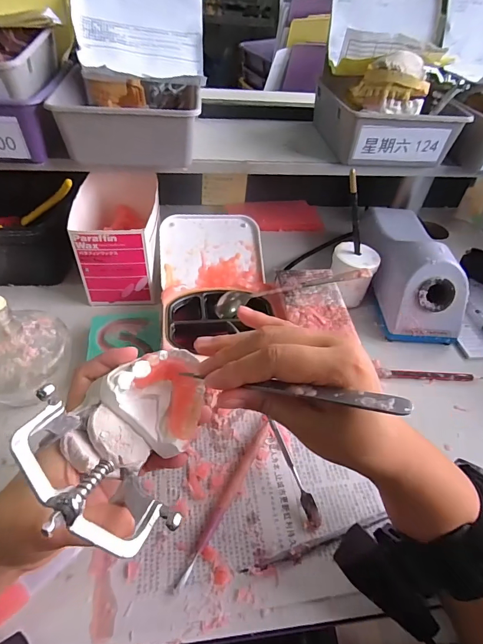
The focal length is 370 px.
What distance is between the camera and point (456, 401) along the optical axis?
1.317 feet

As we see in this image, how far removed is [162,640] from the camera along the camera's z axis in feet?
0.80

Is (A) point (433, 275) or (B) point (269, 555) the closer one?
(B) point (269, 555)

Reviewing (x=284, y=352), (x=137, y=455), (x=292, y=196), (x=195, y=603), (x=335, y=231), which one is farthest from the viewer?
(x=292, y=196)

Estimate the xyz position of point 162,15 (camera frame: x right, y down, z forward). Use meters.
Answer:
(-0.097, -0.379, 0.457)

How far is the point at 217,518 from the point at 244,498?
2.7 cm

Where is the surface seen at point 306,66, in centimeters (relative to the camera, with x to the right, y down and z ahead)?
(13.4, -52.7, 76.2)

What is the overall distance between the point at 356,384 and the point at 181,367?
0.393 feet

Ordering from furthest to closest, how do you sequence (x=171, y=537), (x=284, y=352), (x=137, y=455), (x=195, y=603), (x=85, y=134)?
(x=85, y=134), (x=171, y=537), (x=195, y=603), (x=137, y=455), (x=284, y=352)

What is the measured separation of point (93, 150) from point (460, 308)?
454 millimetres

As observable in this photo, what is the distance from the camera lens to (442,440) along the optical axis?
0.37m

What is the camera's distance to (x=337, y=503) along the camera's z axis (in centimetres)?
31.3

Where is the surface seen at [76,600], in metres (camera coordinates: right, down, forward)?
(-0.114, 0.193, 0.256)

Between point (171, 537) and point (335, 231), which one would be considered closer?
point (171, 537)

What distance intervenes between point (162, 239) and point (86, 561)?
0.33m

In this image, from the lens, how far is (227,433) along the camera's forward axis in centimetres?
35.0

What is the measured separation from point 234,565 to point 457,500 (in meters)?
0.16

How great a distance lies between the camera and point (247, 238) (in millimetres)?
475

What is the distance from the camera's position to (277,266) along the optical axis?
528mm

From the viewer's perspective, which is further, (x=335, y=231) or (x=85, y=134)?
(x=335, y=231)

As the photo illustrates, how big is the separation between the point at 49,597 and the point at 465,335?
19.40 inches

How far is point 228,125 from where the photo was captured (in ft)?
1.74

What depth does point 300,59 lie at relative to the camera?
75.0 centimetres
